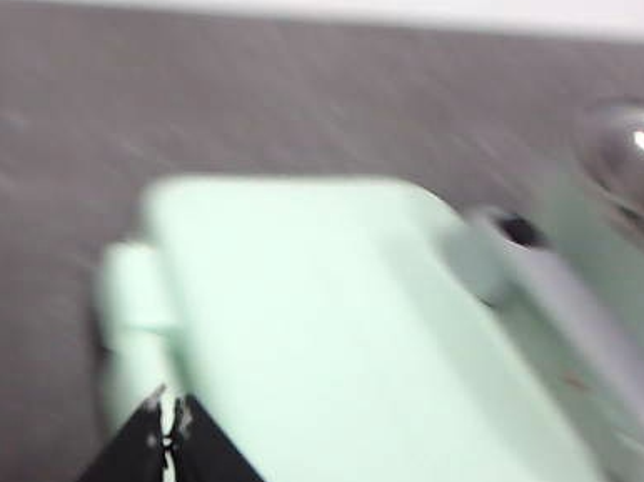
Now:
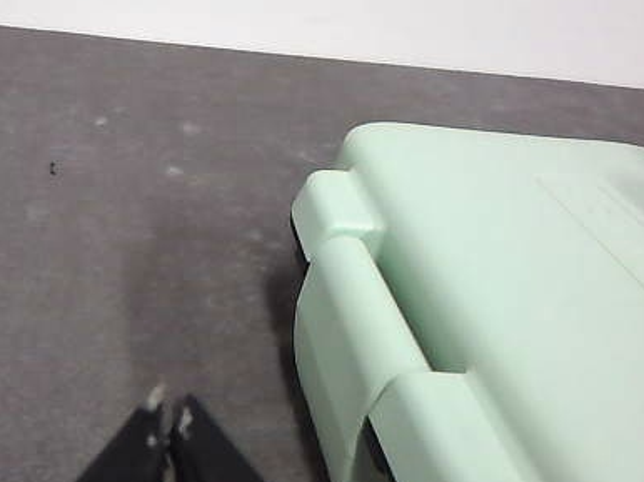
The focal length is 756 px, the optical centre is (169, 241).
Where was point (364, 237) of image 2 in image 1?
[160, 331]
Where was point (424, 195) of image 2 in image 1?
[210, 281]
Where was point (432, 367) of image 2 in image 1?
hidden
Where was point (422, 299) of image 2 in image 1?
hidden
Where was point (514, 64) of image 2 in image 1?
[336, 9]
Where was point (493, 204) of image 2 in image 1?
[267, 285]
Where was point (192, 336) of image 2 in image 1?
[17, 386]
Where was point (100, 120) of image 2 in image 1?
out of view
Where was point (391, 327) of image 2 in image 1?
hidden
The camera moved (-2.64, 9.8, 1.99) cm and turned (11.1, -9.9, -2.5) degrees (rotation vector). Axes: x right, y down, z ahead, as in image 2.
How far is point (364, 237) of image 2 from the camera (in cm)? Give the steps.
Match in image 1: (160, 331)
Lens distortion: small
Without the rotation = (160, 331) rotated by (-11.1, 9.9, 2.5) degrees = (287, 490)
Disparity in y = 490 - 237 = 253 px
Pixels from centre = 490 - 241 = 249 px
Depth = (focal length × move down - pixels from centre × move ahead) / disparity = (756 × 9.8 - 249 × 1.99) / 253 = (7408.8 - 495.51) / 253 = 6913.29 / 253 = 27.3 cm
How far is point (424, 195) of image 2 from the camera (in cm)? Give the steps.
Match in image 1: (210, 281)
Lens distortion: small
Without the rotation = (210, 281) rotated by (-11.1, 9.9, 2.5) degrees = (342, 439)
Disparity in y = 439 - 195 = 244 px
Pixels from centre = 439 - 241 = 198 px
Depth = (focal length × move down - pixels from centre × move ahead) / disparity = (756 × 9.8 - 198 × 1.99) / 244 = (7408.8 - 394.02) / 244 = 7014.78 / 244 = 28.7 cm
